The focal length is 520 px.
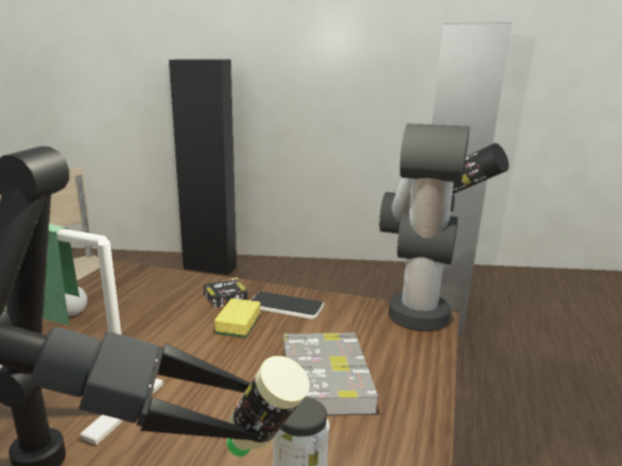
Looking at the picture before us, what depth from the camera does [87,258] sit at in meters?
2.19

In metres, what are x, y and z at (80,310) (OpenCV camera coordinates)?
(-0.487, 0.164, 1.053)

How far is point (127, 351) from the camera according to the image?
528 millimetres

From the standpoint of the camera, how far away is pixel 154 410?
49.6 cm

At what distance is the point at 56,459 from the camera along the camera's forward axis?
2.144ft

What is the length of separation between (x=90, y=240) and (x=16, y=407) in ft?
0.76

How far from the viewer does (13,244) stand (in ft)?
1.64

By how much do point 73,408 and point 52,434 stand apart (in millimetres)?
110

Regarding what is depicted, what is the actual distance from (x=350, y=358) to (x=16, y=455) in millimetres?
527

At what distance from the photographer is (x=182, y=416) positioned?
0.51 metres

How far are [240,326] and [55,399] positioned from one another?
13.87 inches

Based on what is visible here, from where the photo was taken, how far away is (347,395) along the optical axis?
79.3cm

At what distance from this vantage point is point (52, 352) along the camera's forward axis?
48.4 centimetres

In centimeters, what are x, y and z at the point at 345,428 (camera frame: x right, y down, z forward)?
(5.2, 29.4, 76.9)

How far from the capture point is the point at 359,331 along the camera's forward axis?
104.9 cm

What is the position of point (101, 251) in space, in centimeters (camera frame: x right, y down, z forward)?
(-28.5, 2.5, 68.7)

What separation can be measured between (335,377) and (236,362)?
19.7cm
